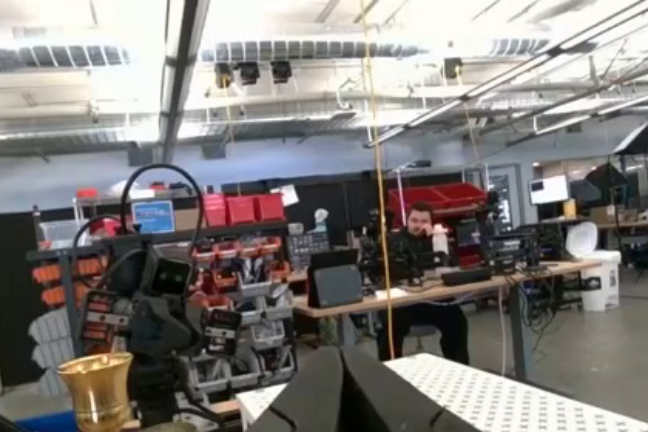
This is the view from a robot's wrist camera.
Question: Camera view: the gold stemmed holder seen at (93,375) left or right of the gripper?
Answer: Left

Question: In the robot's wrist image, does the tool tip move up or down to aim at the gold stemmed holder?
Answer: Down

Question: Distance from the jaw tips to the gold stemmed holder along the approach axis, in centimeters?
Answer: ~8.7 cm

